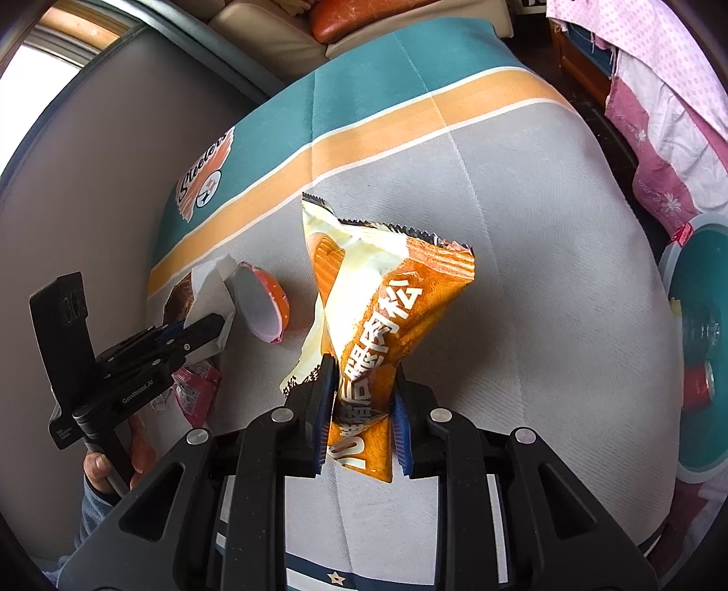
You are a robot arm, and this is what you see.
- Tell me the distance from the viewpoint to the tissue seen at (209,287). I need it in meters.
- That's 0.195 meters.
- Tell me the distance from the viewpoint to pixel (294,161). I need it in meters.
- That's 0.242 meters.
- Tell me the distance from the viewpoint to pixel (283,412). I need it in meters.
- That's 0.079 meters.
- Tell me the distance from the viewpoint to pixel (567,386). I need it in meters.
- That's 0.105 meters.
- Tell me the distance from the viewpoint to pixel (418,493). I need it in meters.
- That's 0.127 meters.
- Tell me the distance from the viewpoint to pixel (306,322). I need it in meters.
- That's 0.192 meters.
